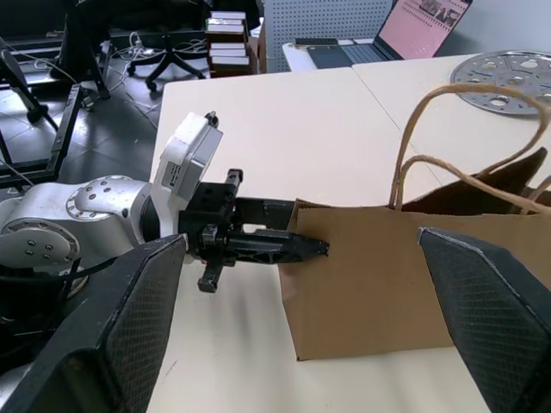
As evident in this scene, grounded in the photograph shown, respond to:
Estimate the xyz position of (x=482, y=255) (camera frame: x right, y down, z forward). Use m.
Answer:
(0.047, 0.011, 0.074)

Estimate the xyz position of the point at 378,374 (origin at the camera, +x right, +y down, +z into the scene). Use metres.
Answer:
(0.090, 0.139, 0.280)

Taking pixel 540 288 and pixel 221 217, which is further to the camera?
pixel 221 217

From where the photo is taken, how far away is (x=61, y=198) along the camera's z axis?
26.0 centimetres

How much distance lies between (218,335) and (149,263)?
25.5 cm

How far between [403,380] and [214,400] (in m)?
0.155

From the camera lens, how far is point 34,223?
0.247 m

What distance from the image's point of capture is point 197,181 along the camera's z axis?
0.659ft

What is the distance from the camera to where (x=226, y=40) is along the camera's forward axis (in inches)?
55.10

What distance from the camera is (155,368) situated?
0.077m

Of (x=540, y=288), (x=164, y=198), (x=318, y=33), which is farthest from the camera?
(x=318, y=33)

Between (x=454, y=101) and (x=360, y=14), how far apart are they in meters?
0.749

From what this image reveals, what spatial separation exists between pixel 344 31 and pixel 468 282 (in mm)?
1297

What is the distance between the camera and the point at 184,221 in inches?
9.12

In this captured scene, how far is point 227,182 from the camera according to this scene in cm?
26.4

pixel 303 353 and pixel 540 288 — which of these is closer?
pixel 540 288

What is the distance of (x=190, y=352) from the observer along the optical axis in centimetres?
29.9

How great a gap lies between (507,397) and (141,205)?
23.3 cm

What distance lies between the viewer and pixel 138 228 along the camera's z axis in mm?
245

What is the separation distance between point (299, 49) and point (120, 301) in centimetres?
119.6

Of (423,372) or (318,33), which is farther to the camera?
(318,33)

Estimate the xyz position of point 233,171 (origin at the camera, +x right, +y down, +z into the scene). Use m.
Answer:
(-0.029, -0.030, 0.276)

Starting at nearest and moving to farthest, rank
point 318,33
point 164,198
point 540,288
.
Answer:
point 540,288 < point 164,198 < point 318,33
